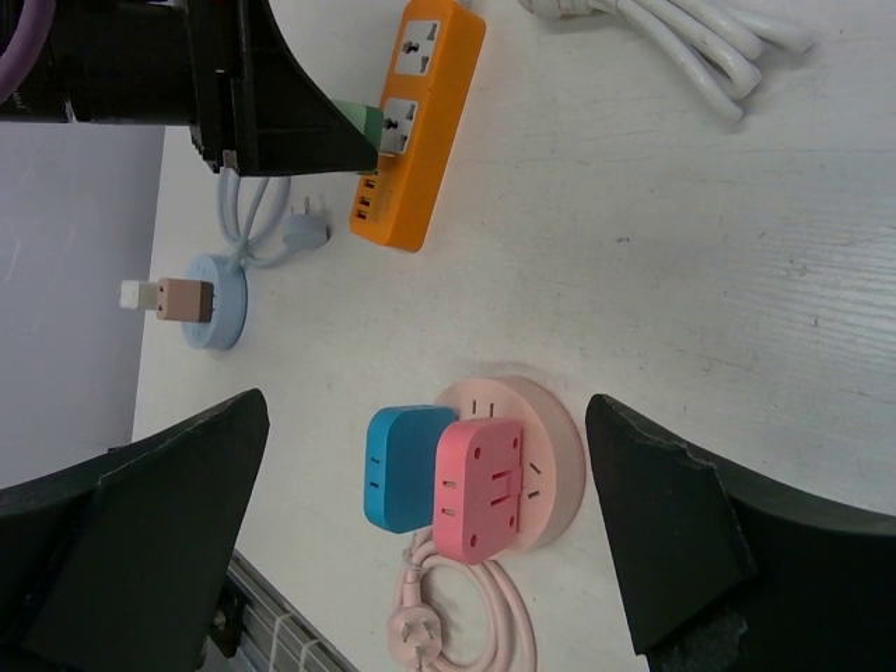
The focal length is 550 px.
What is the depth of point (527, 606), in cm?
31.8
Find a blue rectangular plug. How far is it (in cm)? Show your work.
Position in the image: (402, 433)
Opposite edges: (386, 529), (416, 407)
Size in pixels = √((416 − 386)² + (529 − 407)²) = 126 px
True size ≈ 6.4 cm
Distance from the camera = focal length × true size / size in pixels = 550 × 6.4 / 126 = 27.9 cm
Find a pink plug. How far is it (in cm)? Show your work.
Position in the image: (478, 455)
Opposite edges: (474, 563), (481, 419)
Size in pixels = √((481 − 474)² + (563 − 419)²) = 144 px
True size ≈ 6.7 cm
Distance from the camera = focal length × true size / size in pixels = 550 × 6.7 / 144 = 25.6 cm
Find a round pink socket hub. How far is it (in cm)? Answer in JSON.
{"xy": [552, 441], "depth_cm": 28.0}
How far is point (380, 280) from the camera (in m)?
0.42
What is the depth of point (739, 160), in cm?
24.7
